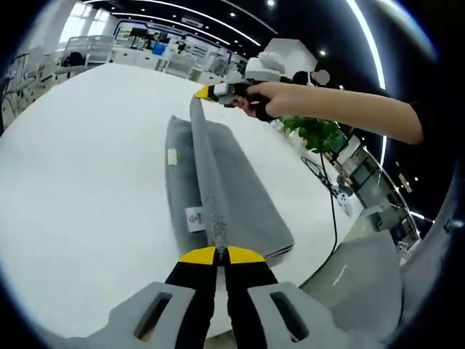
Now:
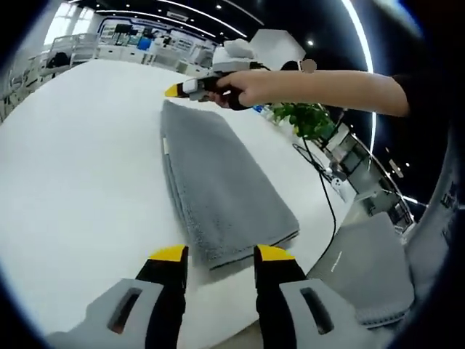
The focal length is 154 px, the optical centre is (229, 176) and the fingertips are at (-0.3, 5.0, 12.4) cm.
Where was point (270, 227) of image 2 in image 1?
[264, 241]
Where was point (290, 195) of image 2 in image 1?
[292, 209]
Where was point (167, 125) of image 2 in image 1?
[172, 138]
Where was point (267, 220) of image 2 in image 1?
[263, 234]
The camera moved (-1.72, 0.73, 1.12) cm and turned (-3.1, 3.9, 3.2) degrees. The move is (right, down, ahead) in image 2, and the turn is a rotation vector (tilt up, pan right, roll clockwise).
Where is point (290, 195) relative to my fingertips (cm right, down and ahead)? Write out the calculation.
Match in image 1: (292, 209)
Lens distortion: small
With the camera's turn undone = (292, 209) rotated by (3.1, -3.9, -3.2) degrees = (281, 197)
Parallax in x = 281 - 290 = -9 px, too small to triangulate
Depth ≈ 34.5 cm
Right of the camera ≈ 14.7 cm
Down from the camera ≈ 4.5 cm
Offset = (right, down, depth) - fingertips = (14.7, 4.5, 34.5) - (-0.3, 5.0, 12.4) = (15.0, -0.5, 22.1) cm
Would closing now pinch that exact spot? no
